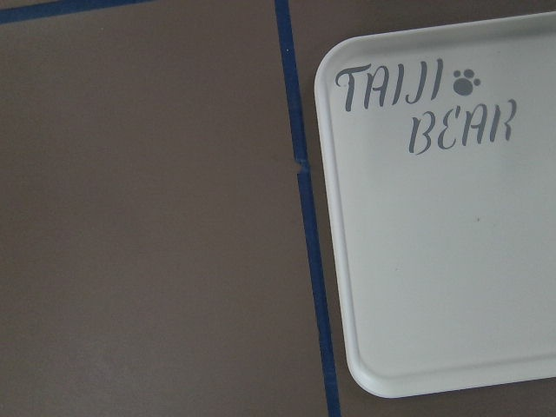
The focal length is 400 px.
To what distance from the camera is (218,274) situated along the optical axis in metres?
0.311

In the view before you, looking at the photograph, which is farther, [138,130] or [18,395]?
[18,395]

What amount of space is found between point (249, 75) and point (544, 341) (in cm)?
30.6

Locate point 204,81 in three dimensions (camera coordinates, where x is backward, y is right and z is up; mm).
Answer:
(-297, -54, 95)

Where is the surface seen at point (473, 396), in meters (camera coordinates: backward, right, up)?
(-0.320, 0.155, -0.148)

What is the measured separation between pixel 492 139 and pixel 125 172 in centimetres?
27.4

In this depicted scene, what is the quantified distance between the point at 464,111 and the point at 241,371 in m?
0.261

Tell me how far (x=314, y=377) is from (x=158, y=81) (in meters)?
0.256

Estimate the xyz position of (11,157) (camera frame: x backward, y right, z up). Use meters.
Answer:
(-0.303, -0.201, 0.040)

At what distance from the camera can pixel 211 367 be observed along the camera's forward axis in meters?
0.319

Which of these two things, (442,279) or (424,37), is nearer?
(424,37)

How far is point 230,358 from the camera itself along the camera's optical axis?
1.044ft

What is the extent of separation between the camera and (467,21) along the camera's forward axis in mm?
292

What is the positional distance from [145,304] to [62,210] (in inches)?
3.76

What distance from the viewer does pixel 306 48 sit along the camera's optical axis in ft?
0.965

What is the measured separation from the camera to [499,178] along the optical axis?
0.302 meters

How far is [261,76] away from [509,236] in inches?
8.76

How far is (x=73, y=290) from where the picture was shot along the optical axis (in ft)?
1.028

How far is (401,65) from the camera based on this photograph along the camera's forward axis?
293mm

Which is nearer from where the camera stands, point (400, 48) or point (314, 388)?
point (400, 48)

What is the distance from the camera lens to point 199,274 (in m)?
0.312
